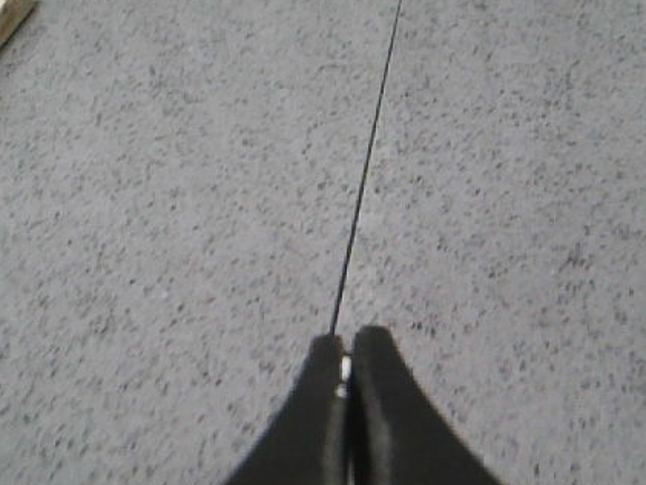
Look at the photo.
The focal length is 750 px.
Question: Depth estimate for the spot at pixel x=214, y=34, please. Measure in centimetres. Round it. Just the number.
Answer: 40

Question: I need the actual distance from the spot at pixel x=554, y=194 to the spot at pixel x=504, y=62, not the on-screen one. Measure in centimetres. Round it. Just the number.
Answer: 9

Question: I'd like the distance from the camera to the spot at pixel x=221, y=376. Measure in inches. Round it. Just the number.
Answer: 11

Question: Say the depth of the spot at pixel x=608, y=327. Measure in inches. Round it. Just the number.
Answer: 10

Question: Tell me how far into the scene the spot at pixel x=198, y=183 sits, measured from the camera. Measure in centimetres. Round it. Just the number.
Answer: 33

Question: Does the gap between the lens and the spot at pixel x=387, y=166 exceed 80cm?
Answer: No

